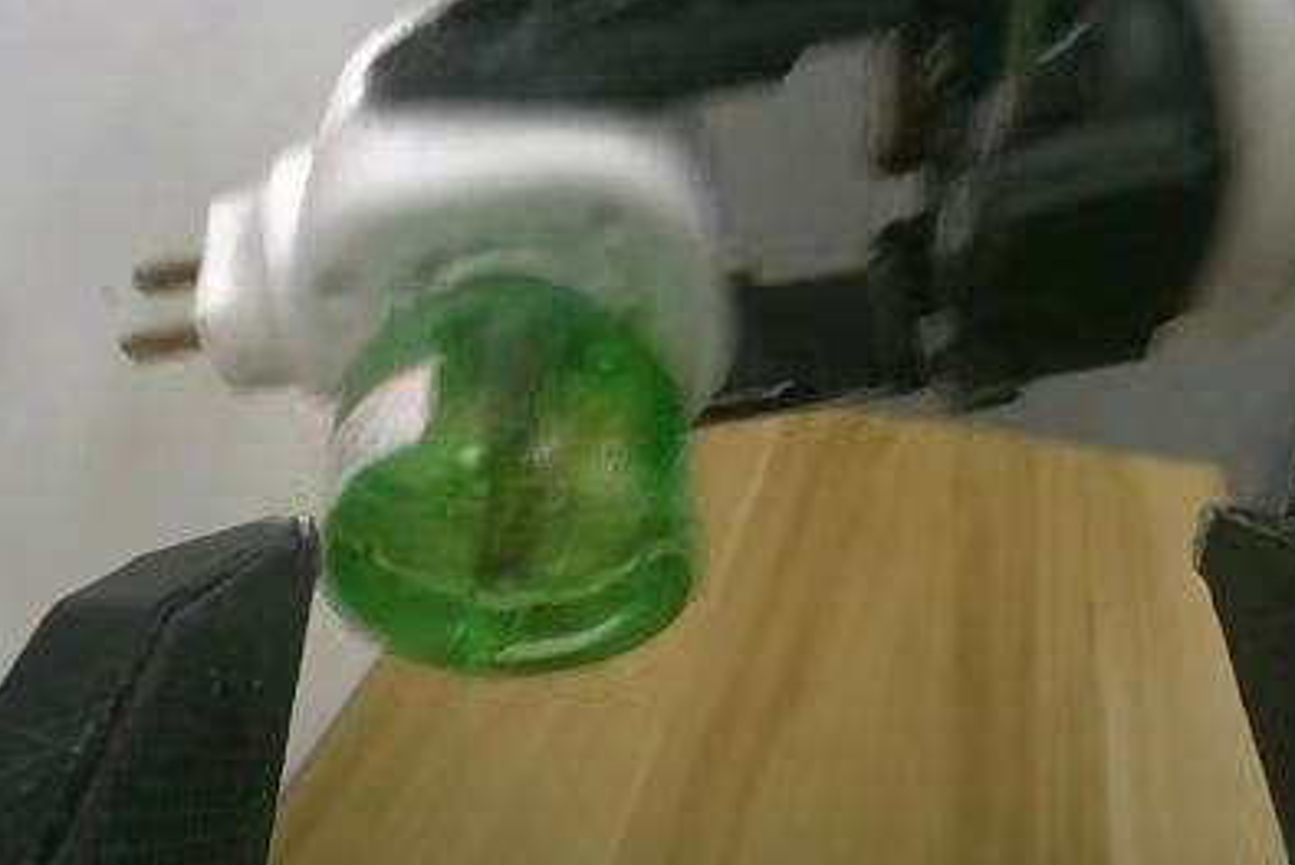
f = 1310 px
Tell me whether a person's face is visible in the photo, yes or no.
No, no face is visible.

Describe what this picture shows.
A white plug-in device with two metal prongs and a green translucent bottle attached is seen close up between dark gripper fingers, with a wooden surface and black and white equipment behind it.

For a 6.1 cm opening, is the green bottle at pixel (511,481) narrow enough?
yes

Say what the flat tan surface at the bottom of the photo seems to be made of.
Wood

